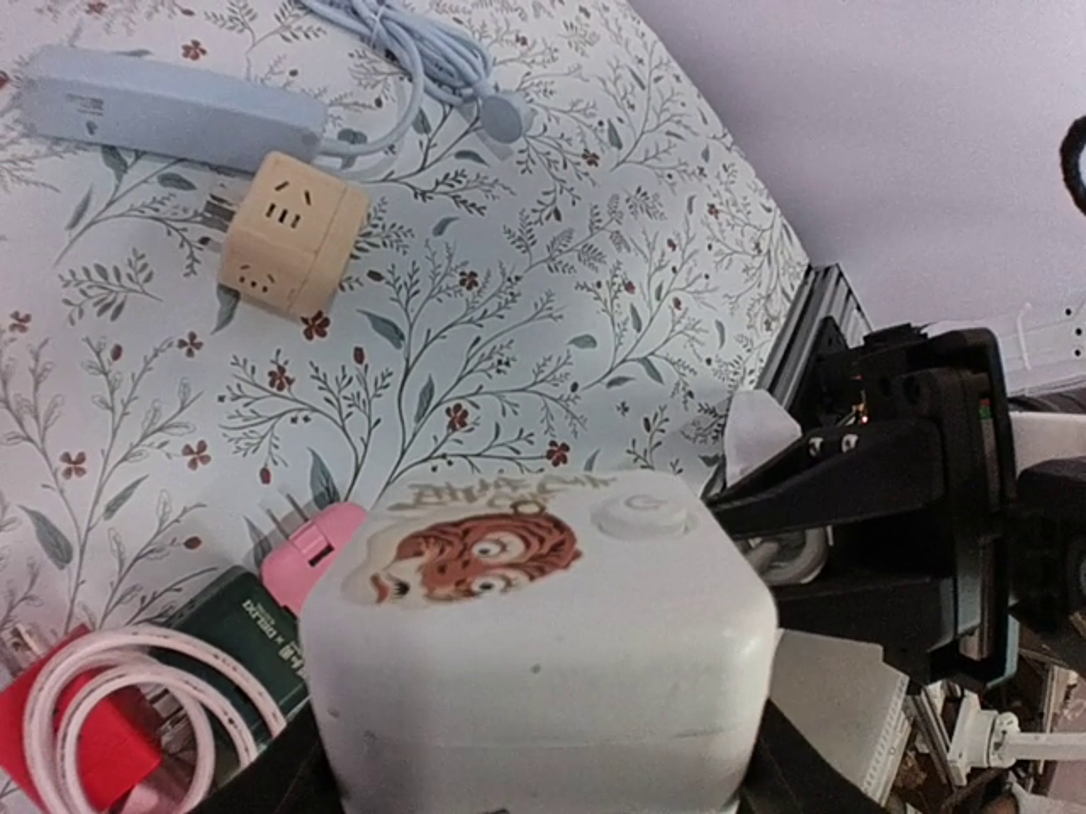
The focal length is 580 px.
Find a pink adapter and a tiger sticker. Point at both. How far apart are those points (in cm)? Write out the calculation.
Pink adapter: pixel (292, 568), depth ≈ 24.5 cm
Tiger sticker: pixel (447, 558), depth ≈ 7.1 cm
Difference across the image ≈ 11.8 cm
Depth difference = 24.5 - 7.1 = 17.4 cm
Distance = sqrt(difference across the image^2 + depth difference^2) = sqrt(11.8^2 + 17.4^2) = 21.0 cm
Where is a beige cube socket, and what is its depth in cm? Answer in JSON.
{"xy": [299, 219], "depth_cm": 23.9}
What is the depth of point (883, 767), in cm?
57.6
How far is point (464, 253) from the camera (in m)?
0.358
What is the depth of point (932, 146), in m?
0.533
